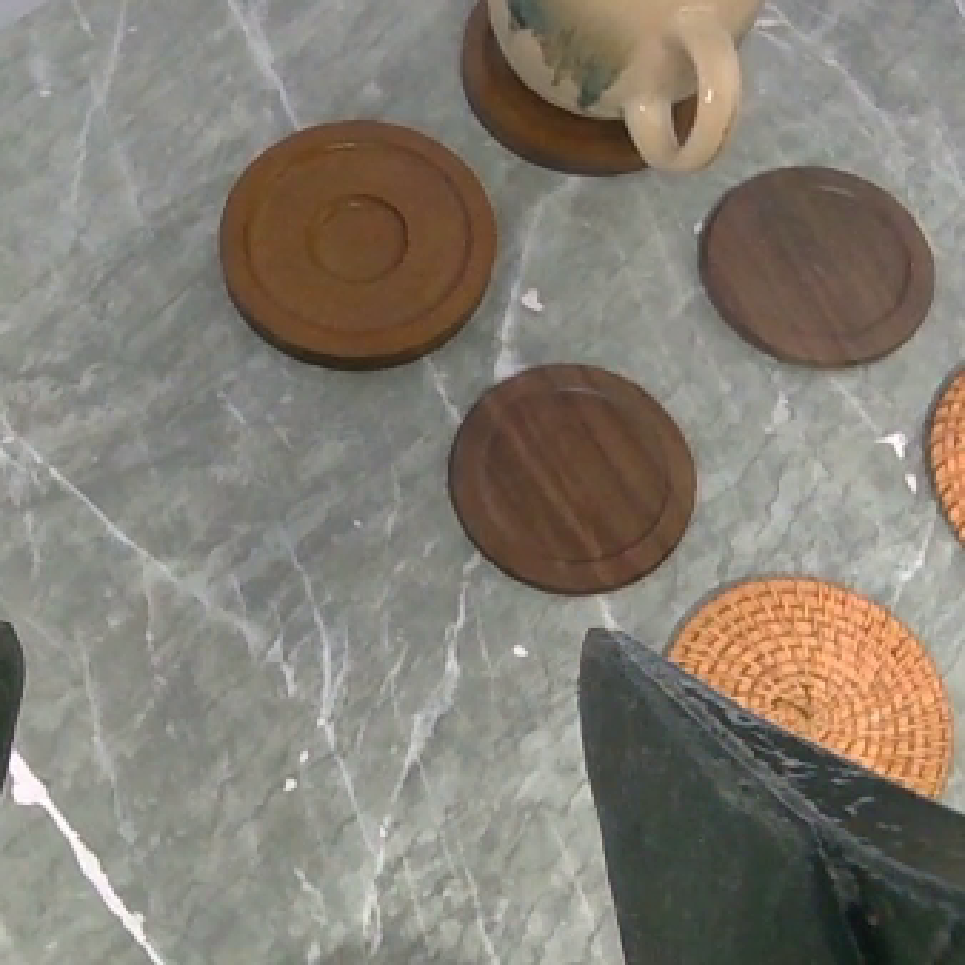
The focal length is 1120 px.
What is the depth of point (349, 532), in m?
0.414
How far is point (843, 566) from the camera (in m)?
0.404
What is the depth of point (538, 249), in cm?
45.1
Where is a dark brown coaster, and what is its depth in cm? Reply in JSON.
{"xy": [529, 115], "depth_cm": 46.1}
